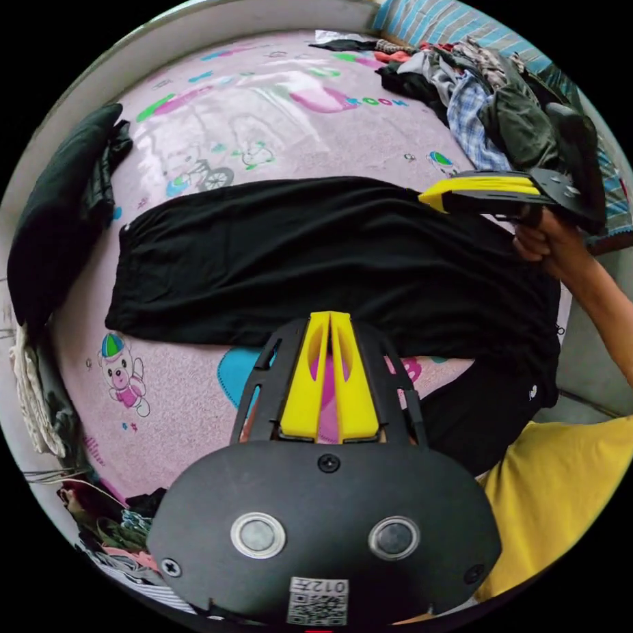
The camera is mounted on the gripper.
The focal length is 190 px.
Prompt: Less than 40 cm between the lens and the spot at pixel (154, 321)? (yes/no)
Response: Yes

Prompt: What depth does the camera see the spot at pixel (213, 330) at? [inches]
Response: 9.7 in.

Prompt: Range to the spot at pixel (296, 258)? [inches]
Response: Roughly 10.2 in from the viewpoint.

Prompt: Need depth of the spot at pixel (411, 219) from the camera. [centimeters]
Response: It's 27.8 cm away.

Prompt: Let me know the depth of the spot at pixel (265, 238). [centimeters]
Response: About 25.6 cm.

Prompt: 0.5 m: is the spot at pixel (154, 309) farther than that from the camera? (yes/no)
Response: No

